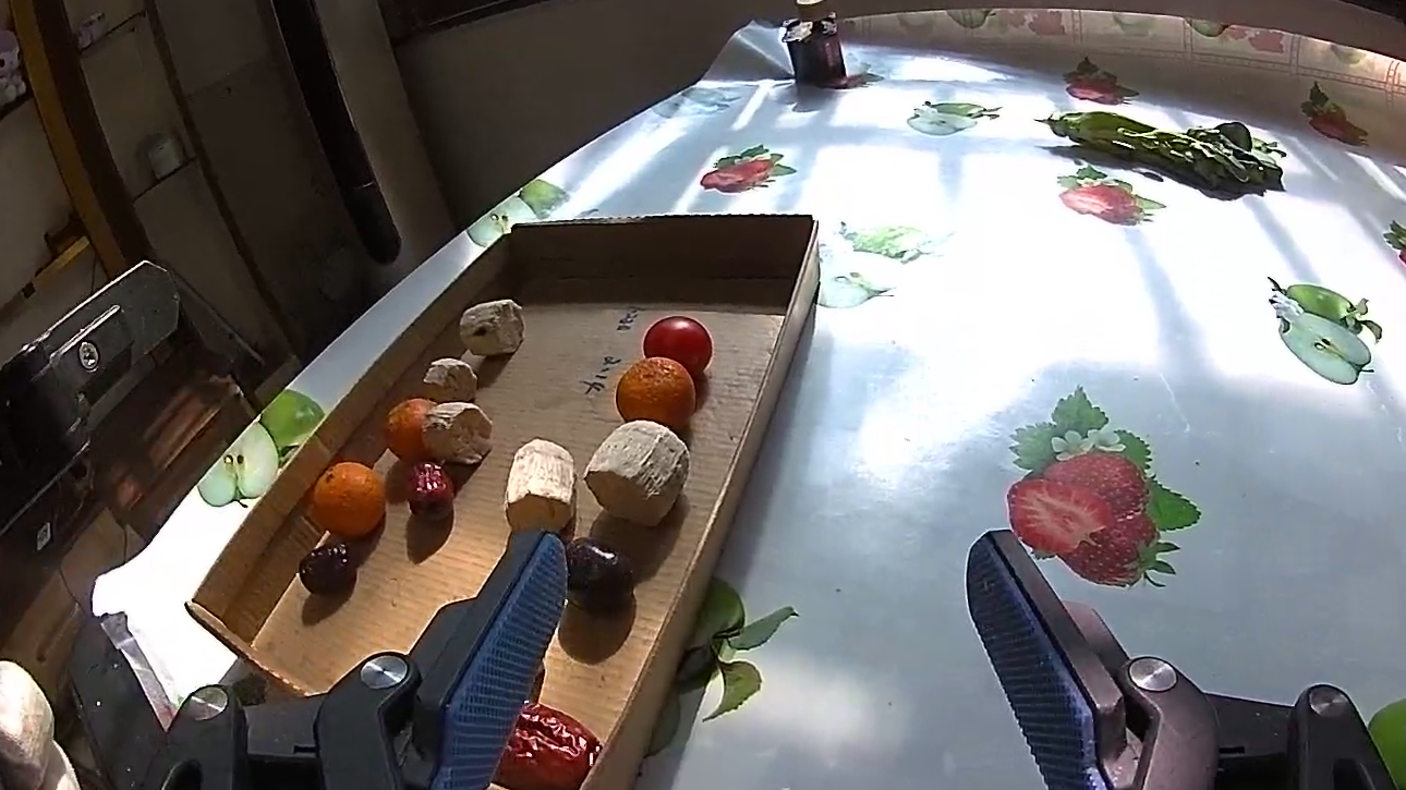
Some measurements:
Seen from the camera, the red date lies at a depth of 0.16 meters.
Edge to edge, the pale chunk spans 0.03 meters.
